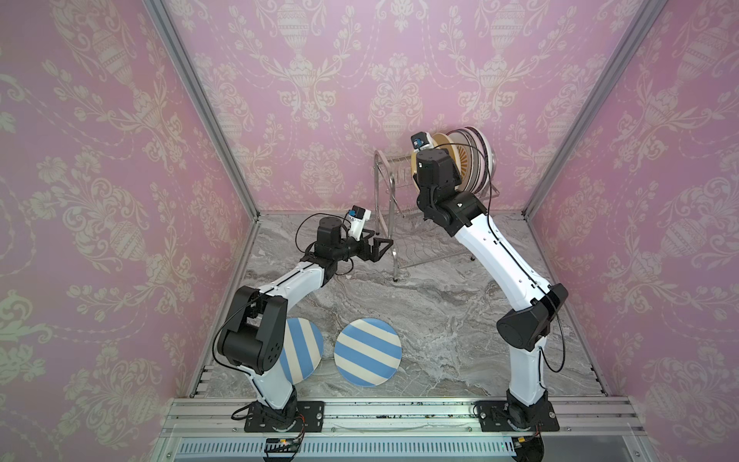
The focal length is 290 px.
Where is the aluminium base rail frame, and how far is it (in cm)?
(382, 429), 74.3 cm
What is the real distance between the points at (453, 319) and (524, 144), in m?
0.665
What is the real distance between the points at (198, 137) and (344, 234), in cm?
59.1
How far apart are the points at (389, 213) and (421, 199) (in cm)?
26.5
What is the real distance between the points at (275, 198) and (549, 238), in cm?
113.7
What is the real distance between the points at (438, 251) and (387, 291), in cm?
26.3
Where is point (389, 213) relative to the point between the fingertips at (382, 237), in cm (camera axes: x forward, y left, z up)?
-1.9, -1.9, 7.2
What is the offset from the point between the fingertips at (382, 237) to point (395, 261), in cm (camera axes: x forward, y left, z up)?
6.5, -4.2, -7.8
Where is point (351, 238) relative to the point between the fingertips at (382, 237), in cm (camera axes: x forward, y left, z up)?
-7.3, 9.1, -0.3
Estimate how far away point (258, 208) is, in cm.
126.3
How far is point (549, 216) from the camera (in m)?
1.140
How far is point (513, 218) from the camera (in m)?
1.216
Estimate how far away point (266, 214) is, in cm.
126.6
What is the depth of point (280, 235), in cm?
116.9
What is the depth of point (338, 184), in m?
1.165
